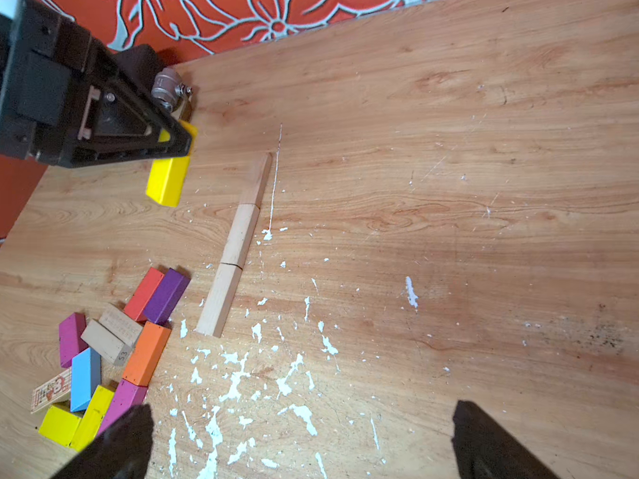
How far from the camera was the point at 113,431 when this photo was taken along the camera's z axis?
0.08m

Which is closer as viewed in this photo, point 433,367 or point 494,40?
point 433,367

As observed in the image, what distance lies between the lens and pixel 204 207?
0.44 meters

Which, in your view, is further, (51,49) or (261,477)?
(261,477)

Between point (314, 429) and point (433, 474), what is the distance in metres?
0.10

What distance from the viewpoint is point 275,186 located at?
0.41 metres

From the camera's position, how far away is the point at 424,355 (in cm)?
27.6

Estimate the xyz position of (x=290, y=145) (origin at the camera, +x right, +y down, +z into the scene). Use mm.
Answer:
(-41, -121, 435)

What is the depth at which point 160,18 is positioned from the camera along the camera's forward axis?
23.91 inches

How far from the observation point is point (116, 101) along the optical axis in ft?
0.66

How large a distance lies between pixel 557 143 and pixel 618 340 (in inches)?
6.88

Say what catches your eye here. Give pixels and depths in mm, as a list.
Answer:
- yellow block [167,182]: 270 mm

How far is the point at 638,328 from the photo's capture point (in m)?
0.24

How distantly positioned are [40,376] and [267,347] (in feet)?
1.07

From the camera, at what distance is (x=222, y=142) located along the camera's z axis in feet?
1.59

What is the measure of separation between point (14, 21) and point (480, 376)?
36.3 centimetres

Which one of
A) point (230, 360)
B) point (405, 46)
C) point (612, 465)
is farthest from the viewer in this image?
point (405, 46)

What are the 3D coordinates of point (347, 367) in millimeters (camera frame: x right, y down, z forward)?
(24, 108, 290)
